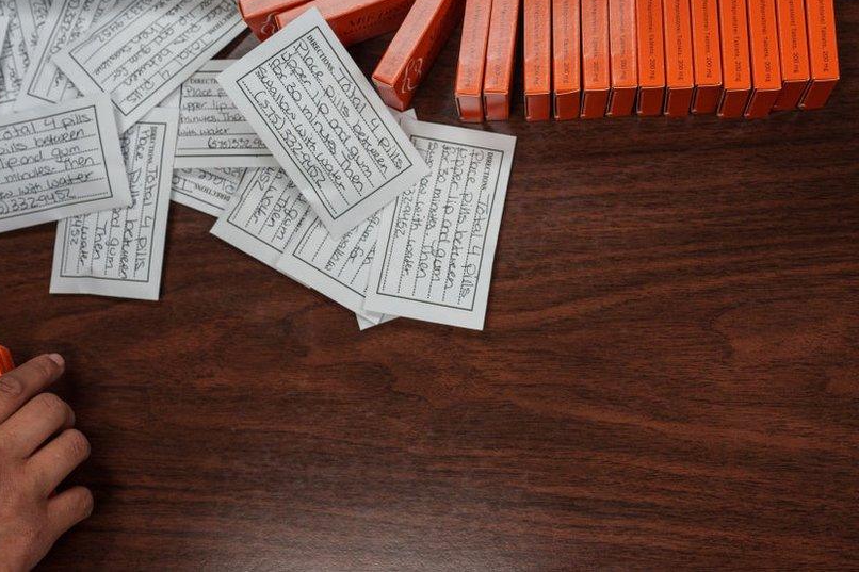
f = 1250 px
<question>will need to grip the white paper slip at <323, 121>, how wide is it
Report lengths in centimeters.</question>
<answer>5.2cm</answer>
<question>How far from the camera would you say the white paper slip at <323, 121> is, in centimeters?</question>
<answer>54.8cm</answer>
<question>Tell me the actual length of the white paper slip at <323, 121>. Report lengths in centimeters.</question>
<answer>8.7cm</answer>
